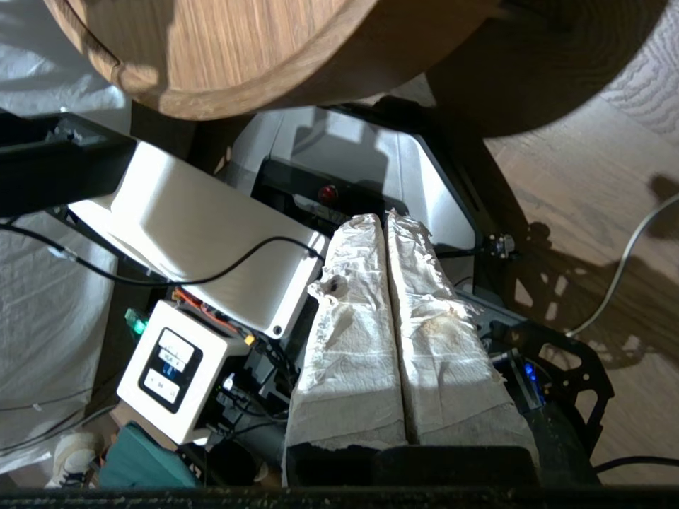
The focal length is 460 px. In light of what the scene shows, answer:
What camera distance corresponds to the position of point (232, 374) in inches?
20.54

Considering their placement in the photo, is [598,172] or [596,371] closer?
[596,371]

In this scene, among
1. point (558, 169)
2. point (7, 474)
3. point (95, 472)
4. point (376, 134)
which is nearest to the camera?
point (376, 134)

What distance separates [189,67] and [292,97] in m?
0.086

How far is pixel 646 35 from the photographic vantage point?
61.2cm

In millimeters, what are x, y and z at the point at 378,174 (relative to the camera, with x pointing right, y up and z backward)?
(53, 110, -632)

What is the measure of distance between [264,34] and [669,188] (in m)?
0.654

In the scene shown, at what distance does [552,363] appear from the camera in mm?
407

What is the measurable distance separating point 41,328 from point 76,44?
2.969 feet

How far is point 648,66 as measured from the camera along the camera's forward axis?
62.1cm

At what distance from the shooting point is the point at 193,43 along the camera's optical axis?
297 millimetres

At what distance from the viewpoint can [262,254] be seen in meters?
0.459

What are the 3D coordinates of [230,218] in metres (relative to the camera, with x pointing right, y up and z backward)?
(-0.097, 0.031, -0.403)

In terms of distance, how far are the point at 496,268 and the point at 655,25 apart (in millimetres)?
388

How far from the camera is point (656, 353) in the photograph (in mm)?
735

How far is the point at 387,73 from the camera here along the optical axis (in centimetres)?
30.6

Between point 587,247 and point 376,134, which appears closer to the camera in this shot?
point 376,134

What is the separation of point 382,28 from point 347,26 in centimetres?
2.3

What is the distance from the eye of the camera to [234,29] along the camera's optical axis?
27.3 centimetres

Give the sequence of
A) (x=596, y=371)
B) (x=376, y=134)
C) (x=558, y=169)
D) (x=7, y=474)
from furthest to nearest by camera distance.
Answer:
(x=7, y=474), (x=558, y=169), (x=376, y=134), (x=596, y=371)

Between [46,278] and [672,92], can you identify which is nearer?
[672,92]

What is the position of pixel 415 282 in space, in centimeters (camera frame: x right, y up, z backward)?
(1.6, -0.6, -9.7)

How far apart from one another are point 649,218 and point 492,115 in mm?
288
